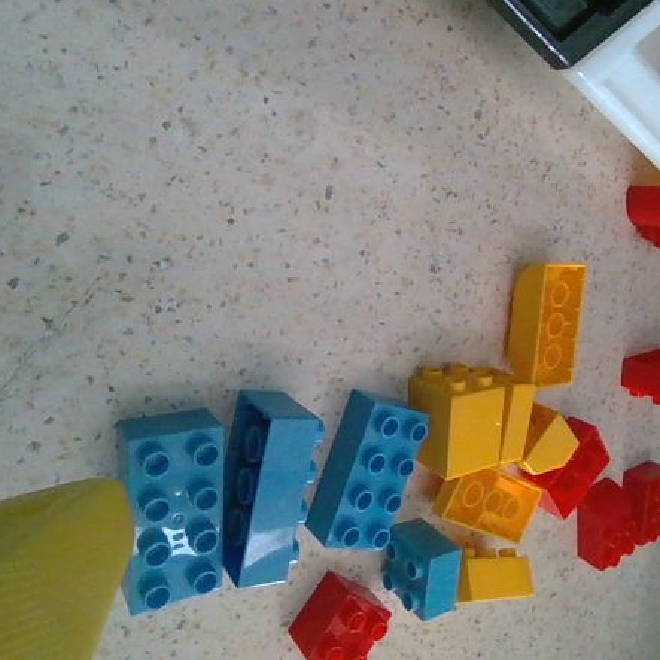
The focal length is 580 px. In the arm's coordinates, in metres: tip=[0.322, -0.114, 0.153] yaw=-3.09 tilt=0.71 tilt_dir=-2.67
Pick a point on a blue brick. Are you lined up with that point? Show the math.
Blue brick: pixel (276, 435)
Where the gripper would land if lowered vertically: (169, 336)
Error right in the picture ≈ 0.025 m
Error up in the picture ≈ -0.033 m
Picture right, in the arm's axes = (cos(yaw), sin(yaw)) = (cos(-3.09), sin(-3.09)) = (-0.999, -0.052)
Picture up, in the arm's axes = (-sin(yaw), cos(yaw)) = (0.052, -0.999)
Move = error right × picture right + error up × picture up = 0.025 × (-0.999, -0.052) + (-0.033) × (0.052, -0.999) = (-0.027, 0.032) m
New position = tip + move = (0.322, -0.114) + (-0.027, 0.032) = (0.295, -0.082) m
Length of the move = √((-0.027)² + 0.032²) = 0.042 m
Lined up (within 0.02 m)? 0.042 ≥ 0.02, so no
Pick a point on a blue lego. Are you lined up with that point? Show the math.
Blue lego: pixel (368, 467)
Where the gripper would land if lowered vertically: (169, 336)
Error right in the picture ≈ 0.067 m
Error up in the picture ≈ -0.062 m
Picture right, in the arm's axes = (cos(yaw), sin(yaw)) = (cos(-3.09), sin(-3.09)) = (-0.999, -0.052)
Picture up, in the arm's axes = (-sin(yaw), cos(yaw)) = (0.052, -0.999)
Move = error right × picture right + error up × picture up = 0.067 × (-0.999, -0.052) + (-0.062) × (0.052, -0.999) = (-0.070, 0.058) m
New position = tip + move = (0.322, -0.114) + (-0.070, 0.058) = (0.252, -0.056) m
Length of the move = √((-0.070)² + 0.058²) = 0.091 m
Lined up (within 0.02 m)? 0.091 ≥ 0.02, so no
